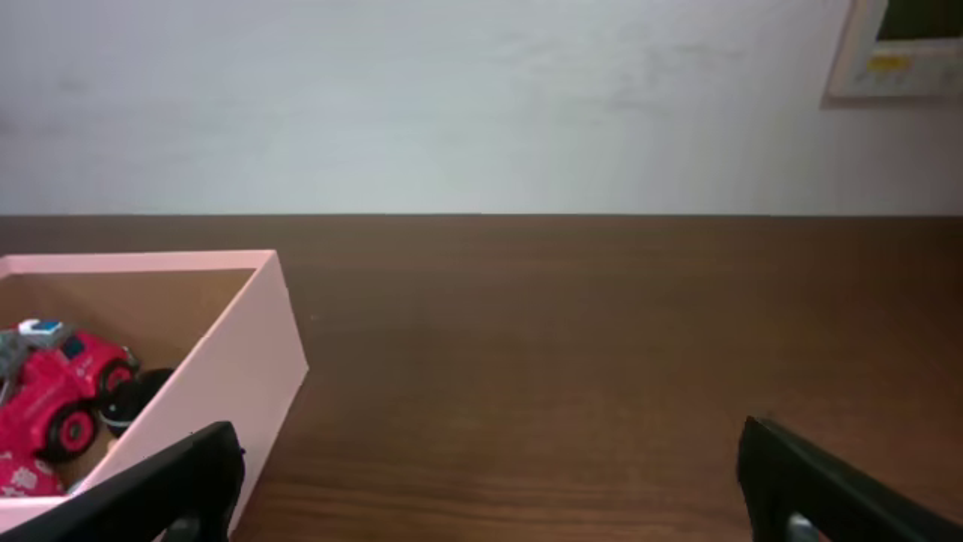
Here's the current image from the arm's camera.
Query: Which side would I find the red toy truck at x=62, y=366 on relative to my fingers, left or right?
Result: Left
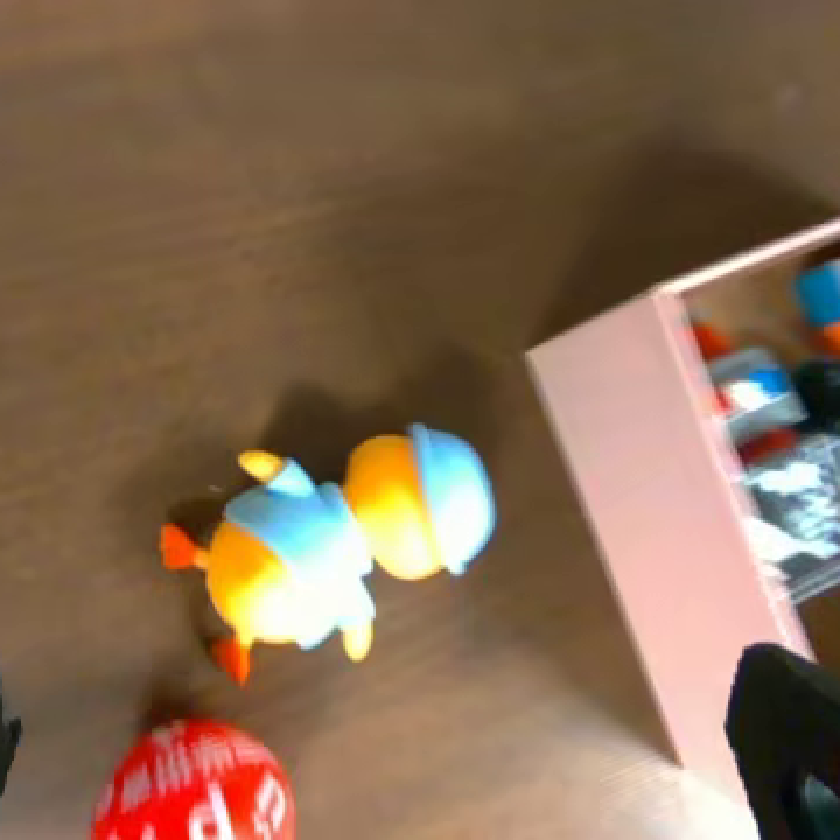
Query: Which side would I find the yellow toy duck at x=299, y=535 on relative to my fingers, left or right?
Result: Left
